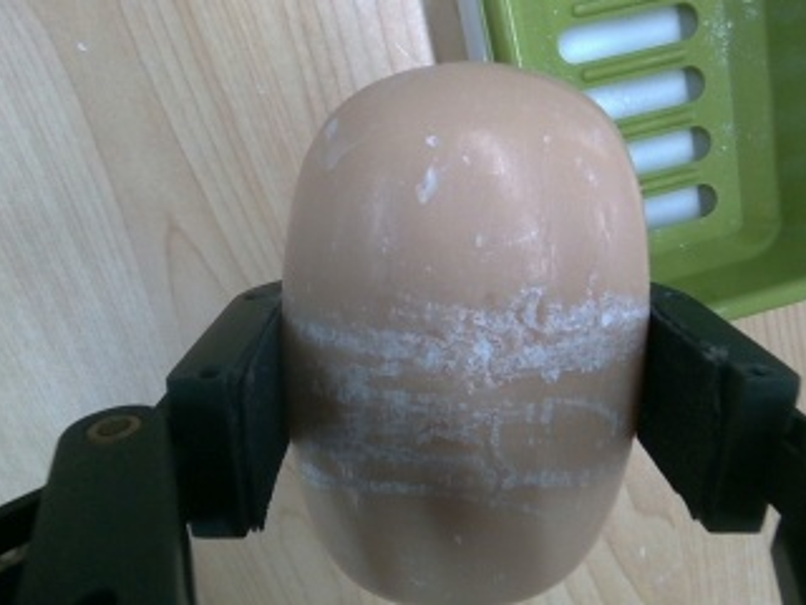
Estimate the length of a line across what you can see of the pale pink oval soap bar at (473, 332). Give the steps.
Actual size: about 4.8 cm
Edges: (283, 332), (643, 332)
Size in pixels = 643 - 283 = 360 px
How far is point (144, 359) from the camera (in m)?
0.164
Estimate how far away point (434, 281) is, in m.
0.063
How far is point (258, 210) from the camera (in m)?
0.159
